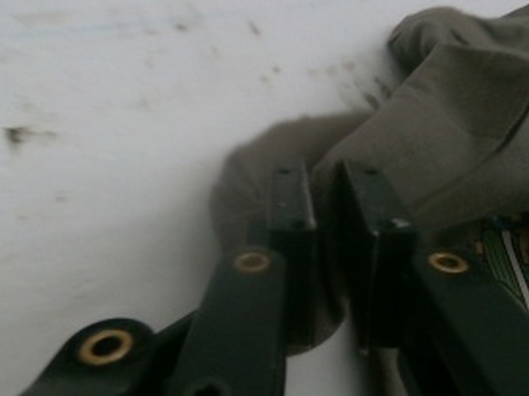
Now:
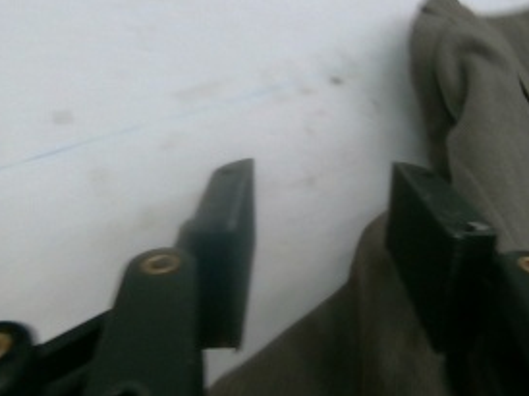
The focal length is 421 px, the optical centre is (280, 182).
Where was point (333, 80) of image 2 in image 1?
[178, 26]
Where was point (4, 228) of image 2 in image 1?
out of view
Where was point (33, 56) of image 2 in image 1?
out of view
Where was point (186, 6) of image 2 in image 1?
out of view
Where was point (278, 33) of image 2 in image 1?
out of view
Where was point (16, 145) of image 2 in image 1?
out of view
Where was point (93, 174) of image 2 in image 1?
out of view
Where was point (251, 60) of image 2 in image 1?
out of view
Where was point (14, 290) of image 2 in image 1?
out of view
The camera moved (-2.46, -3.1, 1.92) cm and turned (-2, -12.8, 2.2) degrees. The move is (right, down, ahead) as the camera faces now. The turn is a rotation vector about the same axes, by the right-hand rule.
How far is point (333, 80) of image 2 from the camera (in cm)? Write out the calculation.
Match in image 1: (178, 26)
Lens distortion: small
With the camera's turn undone = (178, 26) rotated by (2, 12.8, -2.2) degrees = (267, 16)
Parallax in x = 267 − 333 = -66 px
Pixels from centre = 267 − 280 = -13 px
Depth = (focal length × move right − pixels from centre × move ahead) ÷ parallax = (421 × (-2.46) − (-13) × 1.92) ÷ (-66) = (-1035.66 − (-24.96)) ÷ (-66) = -1010.7 ÷ (-66) = 15.3 cm
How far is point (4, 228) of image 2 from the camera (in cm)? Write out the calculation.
Match in image 1: out of view, so can't triangulate
Depth by eye ≈ 11.8 cm
